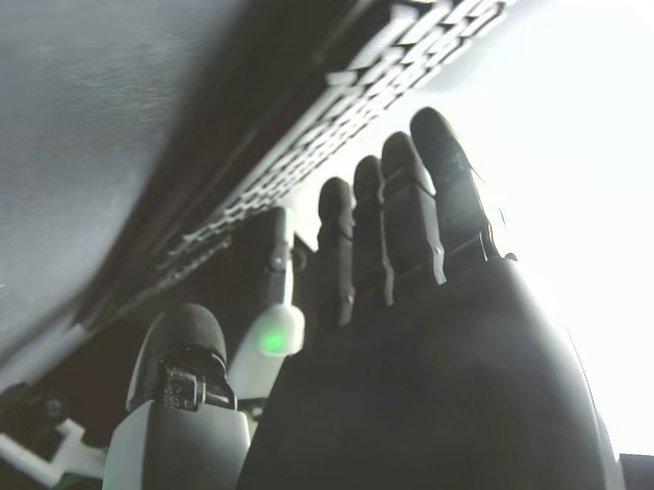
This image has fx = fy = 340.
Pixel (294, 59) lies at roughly 9.0 cm from the camera.
